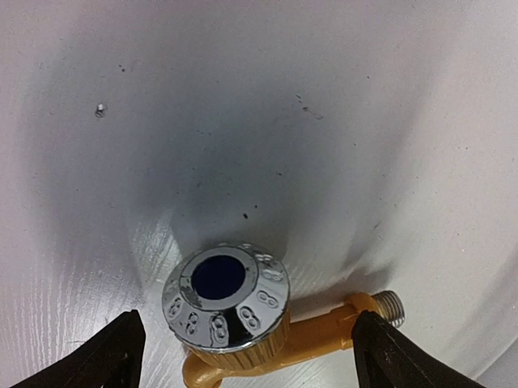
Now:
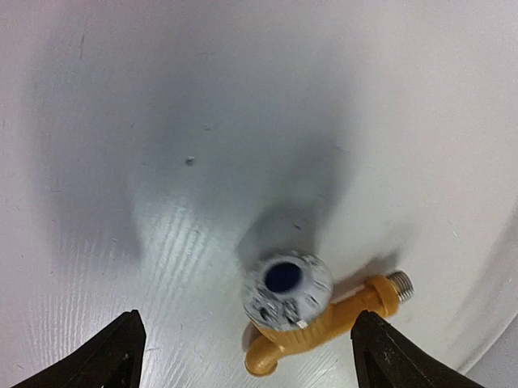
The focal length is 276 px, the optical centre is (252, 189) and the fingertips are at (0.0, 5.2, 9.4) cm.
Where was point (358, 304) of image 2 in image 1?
[331, 326]
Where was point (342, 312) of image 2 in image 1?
[309, 333]
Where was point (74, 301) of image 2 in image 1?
out of view
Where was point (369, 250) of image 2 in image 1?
[352, 260]
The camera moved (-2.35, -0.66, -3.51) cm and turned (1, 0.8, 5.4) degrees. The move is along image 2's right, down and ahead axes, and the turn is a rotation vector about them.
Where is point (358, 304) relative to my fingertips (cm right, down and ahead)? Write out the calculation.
Match in image 1: (331, 326)
Lens distortion: noticeable, but triangulation still works here
With the camera's turn undone = (331, 326) rotated by (-1, -0.8, -5.4) degrees = (340, 324)
Disparity in y = 324 - 304 = 20 px
Pixels from centre = 324 - 189 = 135 px
Depth = (focal length * move down - pixels from centre * move ahead) / disparity = (276 * (-0.66) - 135 * (-3.51)) / 20 = (-182.16 - (-473.85)) / 20 = 291.69 / 20 = 14.6 cm
Right of the camera ≈ 6.3 cm
Down from the camera ≈ 6.8 cm
From the fingertips = (right, down, depth) - fingertips = (6.3, 6.8, 14.6) - (0.0, 5.2, 9.4) = (6.3, 1.6, 5.2) cm
Would closing now pinch that exact spot? no
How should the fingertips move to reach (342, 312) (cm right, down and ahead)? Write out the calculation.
Match in image 1: (309, 333)
Lens distortion: too large to triangulate
Depth ≈ 13.8 cm
Right of the camera ≈ 5.1 cm
Down from the camera ≈ 6.9 cm
From the fingertips = (right, down, depth) - fingertips = (5.1, 6.9, 13.8) - (0.0, 5.2, 9.4) = (5.1, 1.7, 4.4) cm
Would closing now pinch that exact spot? no
